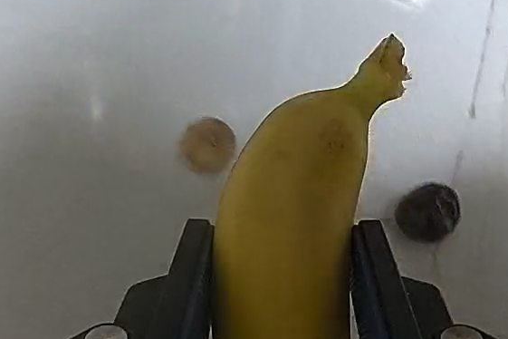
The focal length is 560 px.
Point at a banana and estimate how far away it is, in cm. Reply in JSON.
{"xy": [291, 192], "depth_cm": 11.1}
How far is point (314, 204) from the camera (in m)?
0.11
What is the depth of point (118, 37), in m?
0.35
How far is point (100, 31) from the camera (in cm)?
35.3
